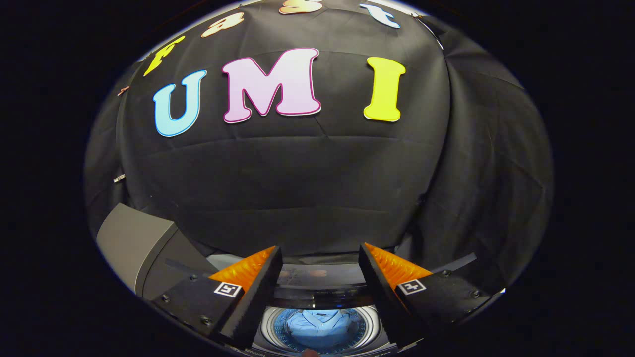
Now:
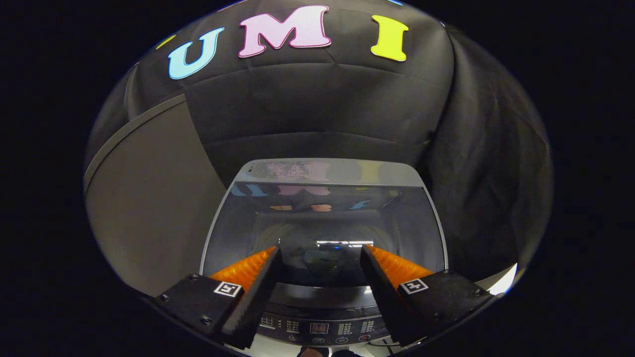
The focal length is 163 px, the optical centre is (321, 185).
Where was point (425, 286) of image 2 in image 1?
on the gripper
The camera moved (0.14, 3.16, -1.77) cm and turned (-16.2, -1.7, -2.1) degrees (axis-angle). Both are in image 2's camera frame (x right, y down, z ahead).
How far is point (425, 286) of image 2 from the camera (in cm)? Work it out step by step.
Match in image 1: it moves with the camera, so can't triangulate
Depth by eye: about 5.8 cm
